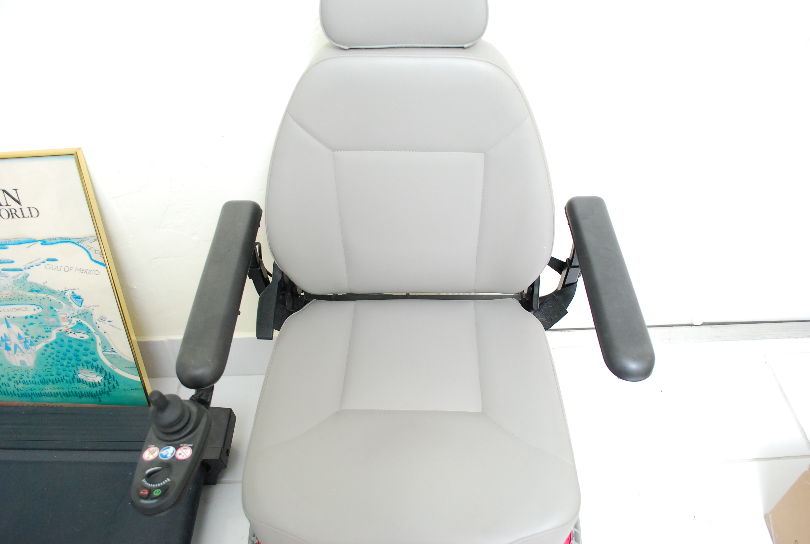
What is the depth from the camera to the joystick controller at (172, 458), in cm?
72.0
